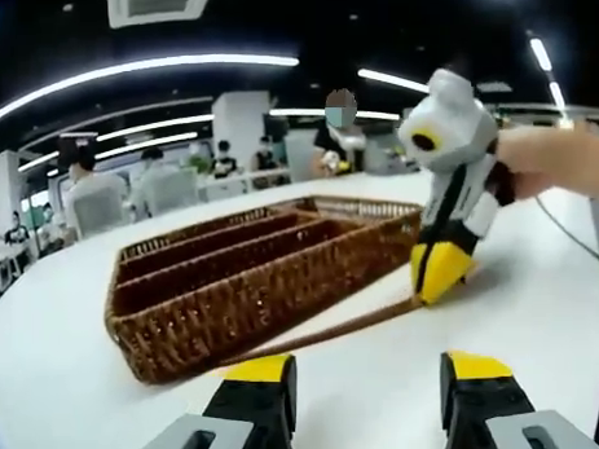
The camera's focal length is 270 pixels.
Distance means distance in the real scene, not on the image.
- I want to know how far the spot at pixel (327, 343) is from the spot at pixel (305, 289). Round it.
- 2 inches.
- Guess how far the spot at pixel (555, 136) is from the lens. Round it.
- 6 inches.
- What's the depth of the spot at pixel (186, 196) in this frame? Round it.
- 85 inches.
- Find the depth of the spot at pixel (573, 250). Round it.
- 8 inches.
